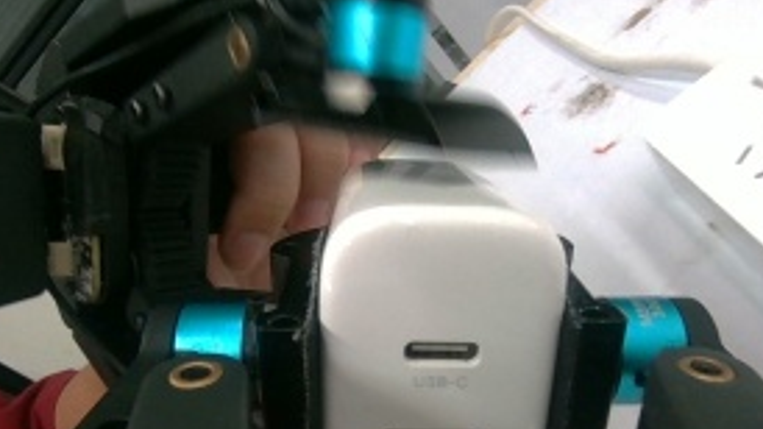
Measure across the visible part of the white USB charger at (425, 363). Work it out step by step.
Actual size ≈ 3.2 cm
Edges: (324, 363), (552, 363)
Size in the image = 552 − 324 = 228 px
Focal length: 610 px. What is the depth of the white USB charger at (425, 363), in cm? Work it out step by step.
Distance from the camera = focal length × actual size ÷ size in the image = 610 × 3.2 ÷ 228 = 8.6 cm
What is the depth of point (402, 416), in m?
0.09
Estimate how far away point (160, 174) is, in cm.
14.3
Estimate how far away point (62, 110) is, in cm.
14.0
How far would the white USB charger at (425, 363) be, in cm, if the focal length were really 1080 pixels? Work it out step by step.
Distance from the camera = focal length × actual size ÷ size in the image = 1080 × 3.2 ÷ 228 = 15.2 cm
